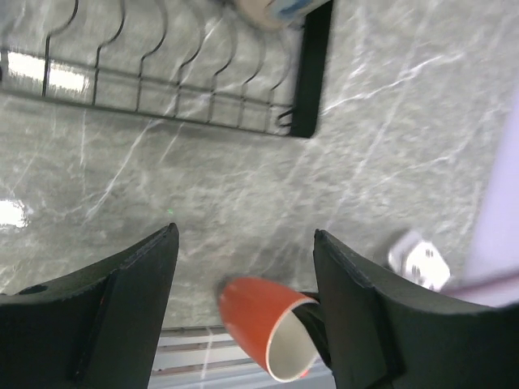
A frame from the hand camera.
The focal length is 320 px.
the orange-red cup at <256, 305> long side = 125 millimetres
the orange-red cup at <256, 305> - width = 79 millimetres
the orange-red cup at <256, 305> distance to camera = 319 millimetres
